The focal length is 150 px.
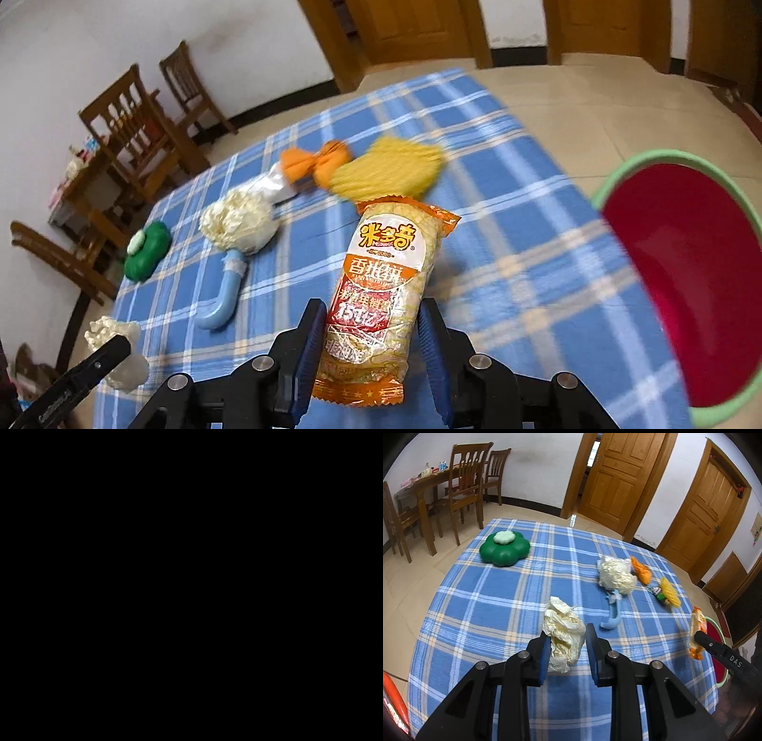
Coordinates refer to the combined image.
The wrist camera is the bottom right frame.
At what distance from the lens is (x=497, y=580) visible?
0.206 metres

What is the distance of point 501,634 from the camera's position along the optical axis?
0.156 meters

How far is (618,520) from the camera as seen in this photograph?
5.824 ft

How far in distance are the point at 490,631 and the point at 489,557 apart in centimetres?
12.6

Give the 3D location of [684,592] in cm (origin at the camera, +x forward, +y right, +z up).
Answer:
(32.6, 32.8, -0.9)

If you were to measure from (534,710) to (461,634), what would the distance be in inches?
4.91

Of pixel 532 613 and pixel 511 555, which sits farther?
pixel 511 555

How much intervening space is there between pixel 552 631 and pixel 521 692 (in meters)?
0.054

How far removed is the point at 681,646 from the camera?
0.662 ft

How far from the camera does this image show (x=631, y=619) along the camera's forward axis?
218mm

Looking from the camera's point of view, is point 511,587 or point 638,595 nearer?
point 511,587

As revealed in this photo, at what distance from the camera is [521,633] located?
0.541 ft

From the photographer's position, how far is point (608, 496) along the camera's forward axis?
5.409 ft

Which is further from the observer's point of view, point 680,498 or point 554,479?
point 554,479

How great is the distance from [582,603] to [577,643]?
4.49 inches

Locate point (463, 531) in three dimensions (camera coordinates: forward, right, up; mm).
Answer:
(1159, -1162, 622)

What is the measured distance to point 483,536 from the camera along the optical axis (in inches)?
10.65
